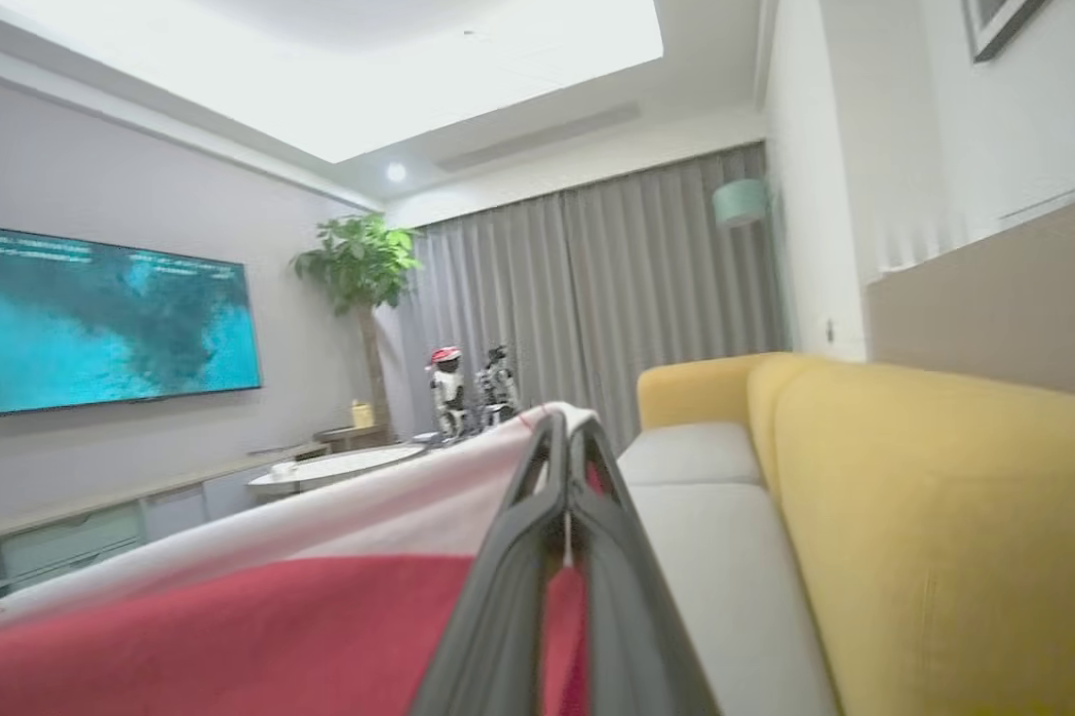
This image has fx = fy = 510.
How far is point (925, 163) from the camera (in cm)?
148.5
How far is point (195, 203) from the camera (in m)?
2.667
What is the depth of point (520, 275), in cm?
400.0
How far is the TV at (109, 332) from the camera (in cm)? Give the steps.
Actual span ≈ 70.3 cm
Edge pixels: (100, 243), (116, 401)
Span in pixels = √((116 − 100)² + (401 − 243)²) = 159 px
Depth = focal length × actual span ÷ span in pixels = 510 × 70.3 ÷ 159 = 225.5 cm
